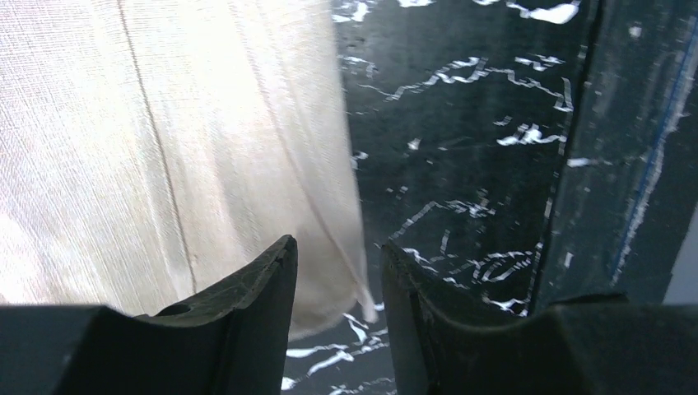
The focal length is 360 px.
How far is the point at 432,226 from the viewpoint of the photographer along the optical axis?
0.707 feet

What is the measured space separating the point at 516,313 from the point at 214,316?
256 mm

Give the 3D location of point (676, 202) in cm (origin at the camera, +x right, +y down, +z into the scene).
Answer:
(24.1, 0.1, 25.4)

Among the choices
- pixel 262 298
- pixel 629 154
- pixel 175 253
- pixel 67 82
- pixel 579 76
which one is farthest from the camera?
pixel 629 154

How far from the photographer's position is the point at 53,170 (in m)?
0.150

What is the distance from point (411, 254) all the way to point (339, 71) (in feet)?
0.382

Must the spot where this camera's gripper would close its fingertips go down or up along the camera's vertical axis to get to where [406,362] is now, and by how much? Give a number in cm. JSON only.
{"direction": "down", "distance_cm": 2.3}

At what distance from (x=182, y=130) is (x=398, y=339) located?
4.95 inches

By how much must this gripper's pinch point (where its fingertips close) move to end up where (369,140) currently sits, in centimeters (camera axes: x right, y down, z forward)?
(1.7, -4.9, 3.6)

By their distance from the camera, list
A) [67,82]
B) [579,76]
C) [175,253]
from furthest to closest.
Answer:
[579,76] → [175,253] → [67,82]

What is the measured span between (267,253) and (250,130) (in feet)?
0.234

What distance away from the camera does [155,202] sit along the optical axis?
0.544 ft

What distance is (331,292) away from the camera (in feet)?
0.710

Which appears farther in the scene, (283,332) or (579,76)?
(579,76)

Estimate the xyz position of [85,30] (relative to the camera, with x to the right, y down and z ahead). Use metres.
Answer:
(-0.099, -0.066, 0.136)

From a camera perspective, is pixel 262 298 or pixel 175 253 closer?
pixel 262 298

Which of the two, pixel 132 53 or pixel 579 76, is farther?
pixel 579 76

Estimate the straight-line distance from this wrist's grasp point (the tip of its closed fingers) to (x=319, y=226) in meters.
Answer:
0.047

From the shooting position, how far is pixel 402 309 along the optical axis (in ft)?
0.307

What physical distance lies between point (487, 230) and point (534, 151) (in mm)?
55

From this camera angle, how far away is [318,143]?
0.176 meters

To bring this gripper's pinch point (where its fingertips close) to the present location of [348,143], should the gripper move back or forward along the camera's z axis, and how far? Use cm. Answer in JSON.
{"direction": "forward", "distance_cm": 3.4}

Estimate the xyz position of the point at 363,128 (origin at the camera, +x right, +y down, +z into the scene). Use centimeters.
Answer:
(1.1, -3.7, 18.3)

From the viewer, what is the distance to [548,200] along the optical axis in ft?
0.748

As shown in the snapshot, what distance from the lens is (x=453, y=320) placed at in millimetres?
64

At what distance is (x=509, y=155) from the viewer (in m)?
0.208

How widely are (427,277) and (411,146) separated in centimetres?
10.7
